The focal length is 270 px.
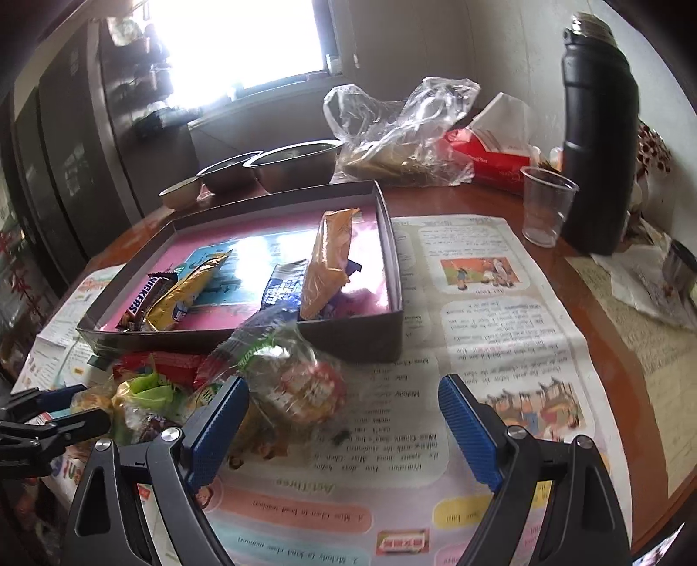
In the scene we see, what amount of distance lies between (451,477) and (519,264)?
193 mm

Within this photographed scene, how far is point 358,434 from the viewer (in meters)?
0.126

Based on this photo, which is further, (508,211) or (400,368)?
(508,211)

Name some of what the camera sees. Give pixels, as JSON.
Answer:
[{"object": "crinkly clear bag", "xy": [300, 382]}]

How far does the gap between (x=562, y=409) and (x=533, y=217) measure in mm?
204

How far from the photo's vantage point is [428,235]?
259 millimetres

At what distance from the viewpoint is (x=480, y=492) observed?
0.091m

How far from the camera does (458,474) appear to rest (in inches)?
3.96

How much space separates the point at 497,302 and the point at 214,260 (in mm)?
243

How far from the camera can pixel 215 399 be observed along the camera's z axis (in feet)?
0.292

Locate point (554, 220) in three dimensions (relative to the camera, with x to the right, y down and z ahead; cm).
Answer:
(21.6, -8.7, 20.4)

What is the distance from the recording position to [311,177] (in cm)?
37.8

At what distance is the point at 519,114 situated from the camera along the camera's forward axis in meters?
0.268

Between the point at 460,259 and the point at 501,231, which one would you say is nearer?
the point at 460,259

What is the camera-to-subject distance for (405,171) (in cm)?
36.6

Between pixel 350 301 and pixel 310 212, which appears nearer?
pixel 350 301

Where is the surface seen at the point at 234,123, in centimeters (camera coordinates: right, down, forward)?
(-58.4, -94.7, 107.7)

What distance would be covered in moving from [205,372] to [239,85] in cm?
158.0
